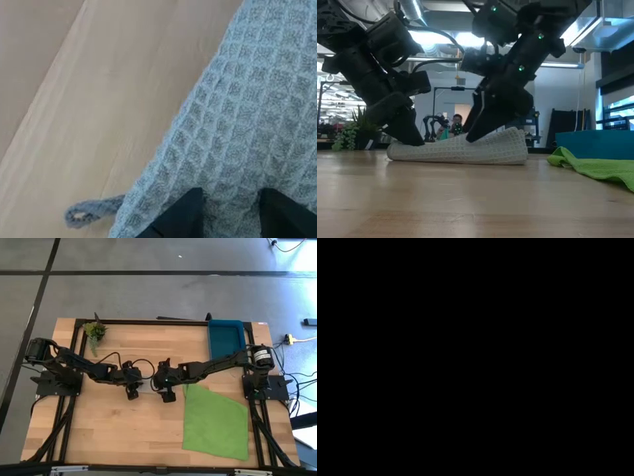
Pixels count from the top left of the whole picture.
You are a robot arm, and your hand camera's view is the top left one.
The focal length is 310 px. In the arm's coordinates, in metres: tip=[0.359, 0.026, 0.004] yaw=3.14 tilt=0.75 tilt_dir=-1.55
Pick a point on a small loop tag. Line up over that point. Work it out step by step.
Small loop tag: pixel (91, 211)
Going straight down, the gripper lands at: (233, 205)
Offset right in the picture ≈ -0.051 m
Offset up in the picture ≈ -0.001 m
Picture right, in the arm's axes = (cos(yaw), sin(yaw)) = (cos(3.14), sin(3.14)) = (-1.000, 0.002)
Picture up, in the arm's axes = (-sin(yaw), cos(yaw)) = (-0.002, -1.000)
Move = offset right × picture right + offset up × picture up = -0.051 × (-1.000, 0.002) + (-0.001) × (-0.002, -1.000) = (0.051, 0.001) m
Target = tip + move = (0.359, 0.026) + (0.051, 0.001) = (0.410, 0.027) m
Length of the move = √(0.051² + 0.001²) = 0.051 m
Lined up to begin with (within 0.02 m)? 0.051 ≥ 0.02, so no
